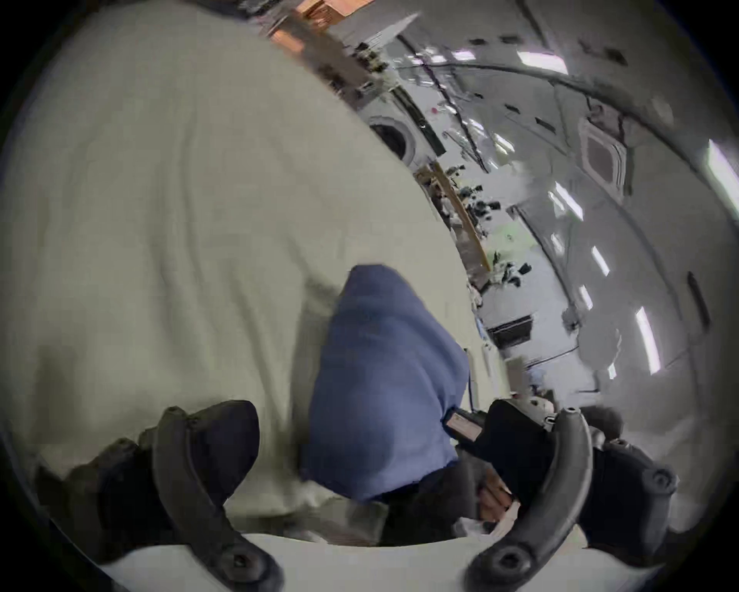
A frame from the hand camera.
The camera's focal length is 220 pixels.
What distance is the surface at <415, 119> from the camera at?
Answer:
104.8 centimetres
Please give distance of the surface at <224, 304> from the surface at <423, 145>.
Answer:
155.0 centimetres
Tell me the distance from the viewpoint to the surface at <276, 295>.
Answer:
12.9 centimetres
the surface at <224, 304> vs the surface at <383, 128>, which is further away
Answer:
The surface at <383, 128>
Figure out whether the surface at <467, 346> or the surface at <292, 311> is nearer the camera.
Answer:
The surface at <292, 311>
depth of the surface at <423, 145>
Answer:
120.0 centimetres
Distance, the surface at <292, 311> to the surface at <383, 128>?
Answer:
145.4 centimetres
